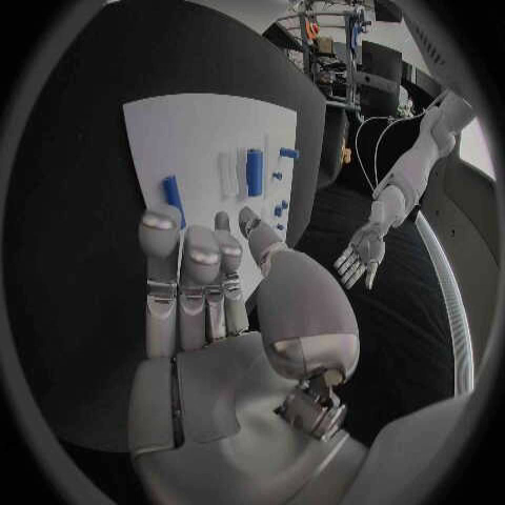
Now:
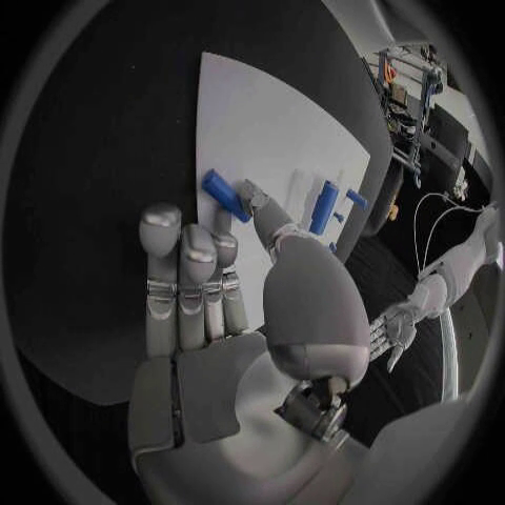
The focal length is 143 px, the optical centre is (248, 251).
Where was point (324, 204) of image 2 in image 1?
[254, 169]
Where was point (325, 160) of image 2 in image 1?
[246, 134]
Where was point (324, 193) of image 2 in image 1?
[250, 160]
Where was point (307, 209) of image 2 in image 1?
[240, 179]
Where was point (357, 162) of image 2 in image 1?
[282, 123]
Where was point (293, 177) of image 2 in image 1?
[219, 159]
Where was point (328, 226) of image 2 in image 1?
[269, 187]
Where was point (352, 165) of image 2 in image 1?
[278, 127]
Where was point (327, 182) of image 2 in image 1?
[250, 150]
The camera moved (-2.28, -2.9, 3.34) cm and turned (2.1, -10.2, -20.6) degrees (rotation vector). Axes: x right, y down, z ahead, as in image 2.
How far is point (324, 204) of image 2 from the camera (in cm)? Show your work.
Same point in image 1: (254, 169)
Lens distortion: too large to triangulate
Estimated depth ≈ 17.0 cm
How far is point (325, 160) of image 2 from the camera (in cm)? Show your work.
Same point in image 1: (246, 134)
Lens distortion: too large to triangulate
Estimated depth ≈ 16.6 cm
